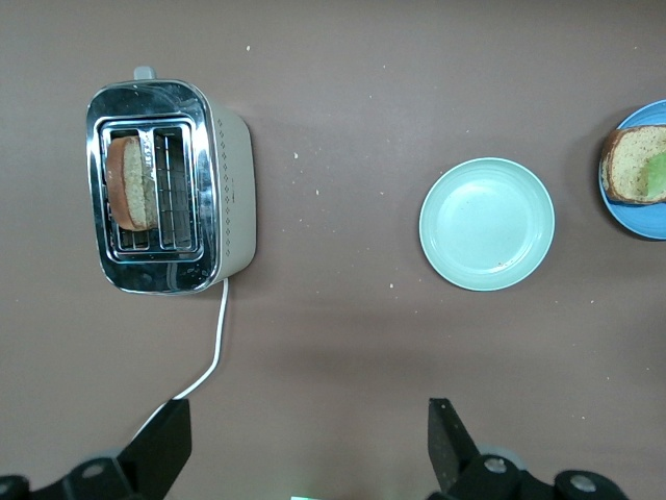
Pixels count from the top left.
Operator: Would the left arm have the shorter reach to the slice @ (130,184), if arms stood at the photo's left and right edges? Answer in JSON.
Robot: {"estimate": "yes"}
Operator: If the gripper was sweeping rightward in the camera view to line up with the slice @ (130,184) and stopped now, which describes its error, stopped short or overshot? Answer in JSON.
Robot: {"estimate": "overshot"}
